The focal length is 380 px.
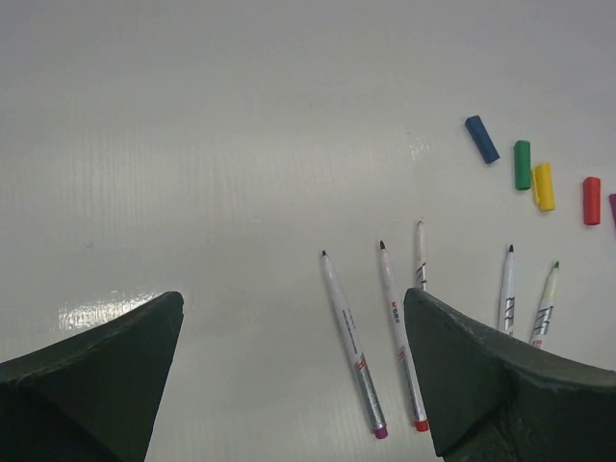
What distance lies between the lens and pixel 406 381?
267mm

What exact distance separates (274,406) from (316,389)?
1.17 inches

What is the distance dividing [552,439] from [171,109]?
28.2 cm

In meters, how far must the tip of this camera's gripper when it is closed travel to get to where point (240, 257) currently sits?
0.120

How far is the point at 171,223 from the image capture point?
256 mm

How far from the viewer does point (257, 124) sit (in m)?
0.281

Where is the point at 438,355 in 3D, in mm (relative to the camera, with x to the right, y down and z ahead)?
(37, 36, 110)

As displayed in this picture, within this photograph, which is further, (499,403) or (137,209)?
(137,209)

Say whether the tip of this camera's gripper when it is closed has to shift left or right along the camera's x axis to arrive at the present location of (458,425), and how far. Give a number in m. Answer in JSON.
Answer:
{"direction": "right", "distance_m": 0.046}

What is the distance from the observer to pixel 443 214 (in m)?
0.298

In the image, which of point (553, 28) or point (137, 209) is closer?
point (137, 209)

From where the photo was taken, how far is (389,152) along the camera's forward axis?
29.9cm

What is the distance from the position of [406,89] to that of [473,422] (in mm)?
283

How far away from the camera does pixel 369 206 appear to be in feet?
0.941

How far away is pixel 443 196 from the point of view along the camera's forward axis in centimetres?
30.1

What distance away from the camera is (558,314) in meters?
0.303

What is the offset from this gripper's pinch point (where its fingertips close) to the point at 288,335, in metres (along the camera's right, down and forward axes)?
(-0.009, 0.044, 0.109)

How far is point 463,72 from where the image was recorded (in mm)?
328

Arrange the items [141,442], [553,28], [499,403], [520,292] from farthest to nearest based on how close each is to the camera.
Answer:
[553,28] > [520,292] > [141,442] > [499,403]

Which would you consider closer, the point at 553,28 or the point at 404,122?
the point at 404,122

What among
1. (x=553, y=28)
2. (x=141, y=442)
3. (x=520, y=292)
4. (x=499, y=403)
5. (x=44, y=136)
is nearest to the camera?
(x=499, y=403)

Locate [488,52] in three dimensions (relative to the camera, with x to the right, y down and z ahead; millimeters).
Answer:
(160, -166, 338)

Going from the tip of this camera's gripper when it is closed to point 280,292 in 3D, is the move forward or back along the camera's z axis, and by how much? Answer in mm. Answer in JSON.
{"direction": "forward", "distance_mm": 113}

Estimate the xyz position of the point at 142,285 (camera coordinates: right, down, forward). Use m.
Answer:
(-0.112, 0.034, 0.245)

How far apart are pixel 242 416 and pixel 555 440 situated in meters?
0.217

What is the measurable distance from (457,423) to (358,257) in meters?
0.184

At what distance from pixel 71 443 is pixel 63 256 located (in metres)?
0.197
